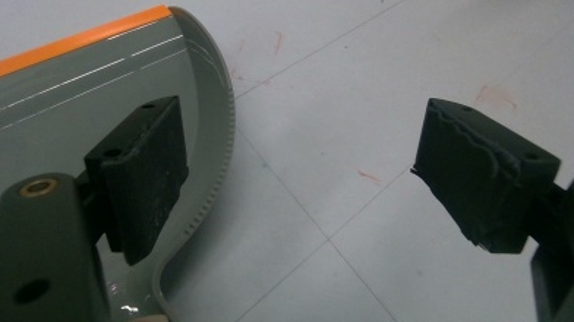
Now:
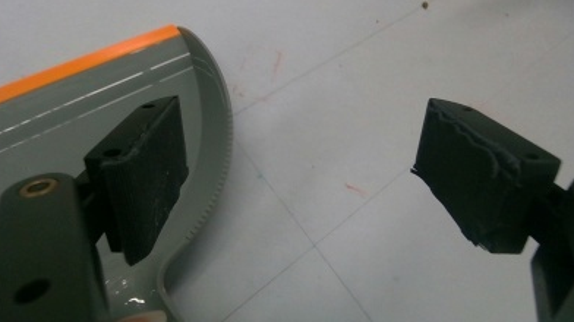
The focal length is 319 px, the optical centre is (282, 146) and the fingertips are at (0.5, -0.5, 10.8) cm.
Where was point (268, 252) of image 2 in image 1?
[278, 248]
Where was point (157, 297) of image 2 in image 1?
[153, 302]
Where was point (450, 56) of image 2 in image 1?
[459, 36]
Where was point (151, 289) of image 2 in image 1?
[146, 293]
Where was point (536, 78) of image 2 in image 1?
[550, 57]
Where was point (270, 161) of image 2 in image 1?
[275, 149]
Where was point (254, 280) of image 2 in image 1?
[263, 280]
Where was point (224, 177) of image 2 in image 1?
[226, 169]
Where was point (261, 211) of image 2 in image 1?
[267, 203]
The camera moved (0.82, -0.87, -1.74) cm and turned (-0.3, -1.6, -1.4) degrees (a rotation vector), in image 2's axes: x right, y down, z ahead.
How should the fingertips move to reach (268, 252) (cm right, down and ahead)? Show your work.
In image 1: (278, 248)
Lens distortion: small
Without the rotation = (278, 248) rotated by (0.3, 1.6, 1.4) degrees = (284, 246)
Parallax in x = 284 - 268 = 16 px
Pixels from centre = 284 - 282 = 2 px
Depth = (focal length * move right - pixels from centre * move ahead) / parallax = (319 * 0.82 - 2 * (-1.74)) / 16 = (261.58 - (-3.48)) / 16 = 265.06 / 16 = 16.6 cm
Right of the camera = (x - centre x) * depth / focal length = (268 - 282) * 16.6 / 319 = -0.7 cm
Down from the camera = (y - centre y) * depth / focal length = (252 - 146) * 16.6 / 319 = 5.5 cm
Offset = (right, down, depth) - fingertips = (-0.7, 5.5, 16.6) - (0.5, -0.5, 10.8) = (-1.2, 6.0, 5.8) cm
Would closing now pinch that exact spot? no
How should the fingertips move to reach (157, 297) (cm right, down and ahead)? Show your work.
In image 1: (153, 302)
Lens distortion: small
Without the rotation = (153, 302) rotated by (0.3, 1.6, 1.4) degrees = (160, 295)
Parallax in x = 160 - 157 = 3 px, too small to triangulate
Depth by eye ≈ 14.5 cm
Right of the camera = (x - centre x) * depth / focal length = (157 - 282) * 14.5 / 319 = -5.7 cm
Down from the camera = (y - centre y) * depth / focal length = (297 - 146) * 14.5 / 319 = 6.9 cm
Offset = (right, down, depth) - fingertips = (-5.7, 6.9, 14.5) - (0.5, -0.5, 10.8) = (-6.2, 7.4, 3.7) cm
Would closing now pinch that exact spot? no
